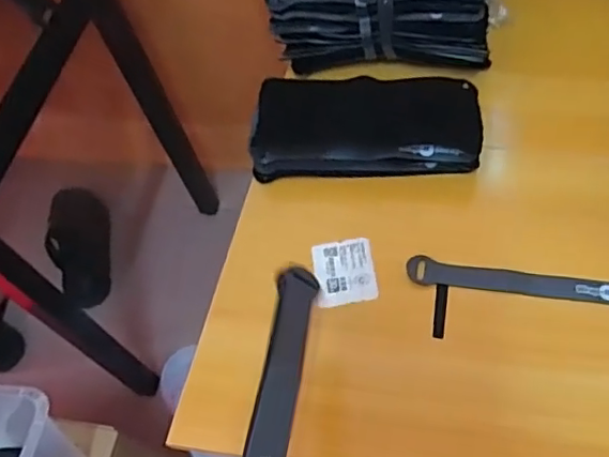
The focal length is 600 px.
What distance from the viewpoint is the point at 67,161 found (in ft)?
3.960

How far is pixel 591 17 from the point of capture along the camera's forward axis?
605 mm

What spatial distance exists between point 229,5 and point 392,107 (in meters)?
0.491

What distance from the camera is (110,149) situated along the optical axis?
1.261m

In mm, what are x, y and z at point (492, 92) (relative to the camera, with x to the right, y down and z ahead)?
(189, -137, 589)

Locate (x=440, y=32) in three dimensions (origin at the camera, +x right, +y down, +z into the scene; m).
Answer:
(0.128, -0.184, 0.558)

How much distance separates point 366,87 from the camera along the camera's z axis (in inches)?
21.04

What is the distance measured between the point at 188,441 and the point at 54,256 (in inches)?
31.82

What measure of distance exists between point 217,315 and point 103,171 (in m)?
0.844

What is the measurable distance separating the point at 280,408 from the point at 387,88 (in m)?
0.310

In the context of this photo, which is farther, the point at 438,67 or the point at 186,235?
the point at 186,235

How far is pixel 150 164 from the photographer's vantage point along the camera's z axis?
4.298 feet

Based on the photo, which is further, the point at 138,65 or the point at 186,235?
the point at 186,235

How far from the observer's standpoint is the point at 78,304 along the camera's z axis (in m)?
1.085

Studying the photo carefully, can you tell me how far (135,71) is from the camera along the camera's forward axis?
888 millimetres

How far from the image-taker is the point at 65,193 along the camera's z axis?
47.29 inches

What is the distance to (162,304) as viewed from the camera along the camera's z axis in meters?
1.124

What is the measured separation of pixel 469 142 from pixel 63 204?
908mm

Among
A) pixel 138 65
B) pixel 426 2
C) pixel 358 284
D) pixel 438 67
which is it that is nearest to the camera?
pixel 358 284

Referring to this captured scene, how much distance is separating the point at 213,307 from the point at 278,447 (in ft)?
0.664

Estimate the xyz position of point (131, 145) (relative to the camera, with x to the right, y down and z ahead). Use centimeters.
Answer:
(-34.5, -16.9, 128.1)

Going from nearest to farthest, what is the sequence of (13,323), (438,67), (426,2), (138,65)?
1. (426,2)
2. (438,67)
3. (138,65)
4. (13,323)

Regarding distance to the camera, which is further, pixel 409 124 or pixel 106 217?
pixel 106 217
